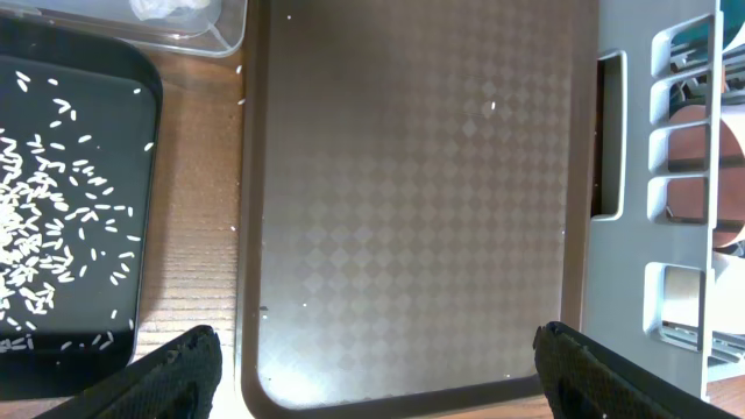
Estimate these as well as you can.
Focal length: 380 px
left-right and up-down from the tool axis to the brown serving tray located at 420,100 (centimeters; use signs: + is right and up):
(3.6, 1.8)
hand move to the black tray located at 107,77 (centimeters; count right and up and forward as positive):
(-16.1, 4.5, 16.7)
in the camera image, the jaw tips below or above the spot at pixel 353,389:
above
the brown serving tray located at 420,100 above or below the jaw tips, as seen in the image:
above
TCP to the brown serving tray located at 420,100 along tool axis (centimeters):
23.5
